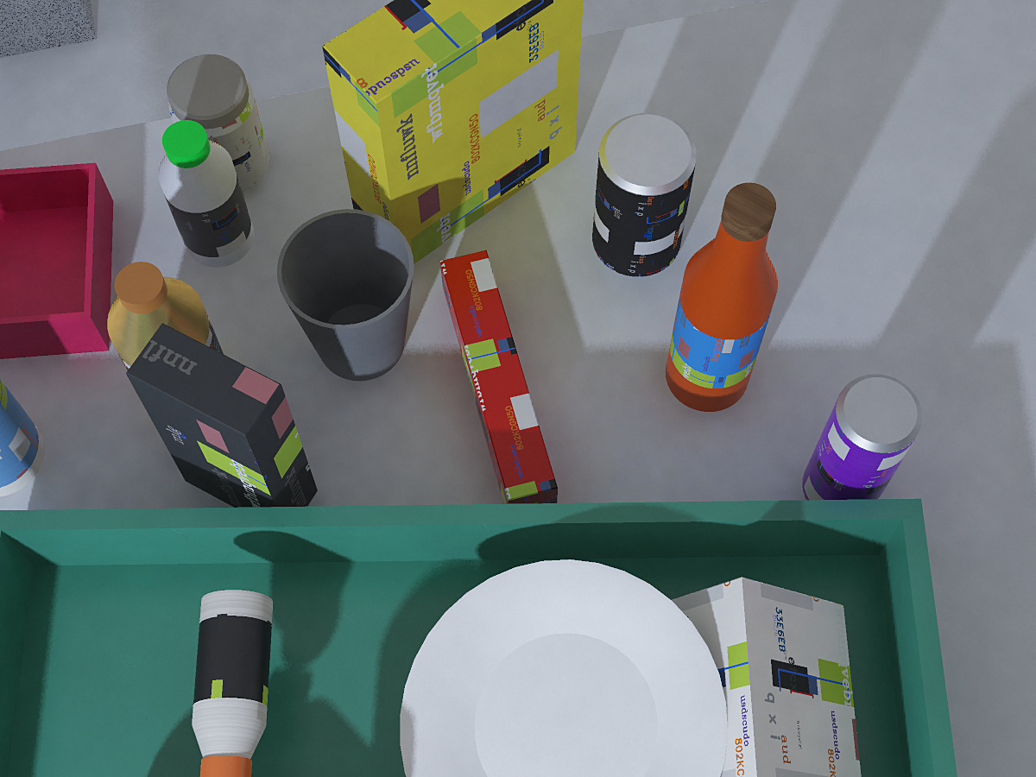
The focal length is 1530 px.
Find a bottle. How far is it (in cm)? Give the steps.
Pixel: (205, 196)
Edges: (168, 204), (238, 182)
Size in pixels = sqrt((238 - 168)^2 + (204 - 182)^2) = 73 px
Real size ≈ 5.1 cm
Distance from the camera = focal length * real size / size in pixels = 1530 * 5.1 / 73 = 106.9 cm
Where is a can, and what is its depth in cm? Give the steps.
Pixel: (642, 193)
Edges: (596, 187), (687, 202)
Size in pixels = sqrt((687 - 596)^2 + (202 - 187)^2) = 92 px
Real size ≈ 6.3 cm
Distance from the camera = focal length * real size / size in pixels = 1530 * 6.3 / 92 = 104.8 cm
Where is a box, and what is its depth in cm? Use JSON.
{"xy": [222, 423], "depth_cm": 89.3}
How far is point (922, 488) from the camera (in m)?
1.064
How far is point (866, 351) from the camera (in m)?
1.108
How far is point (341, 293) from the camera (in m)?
1.104
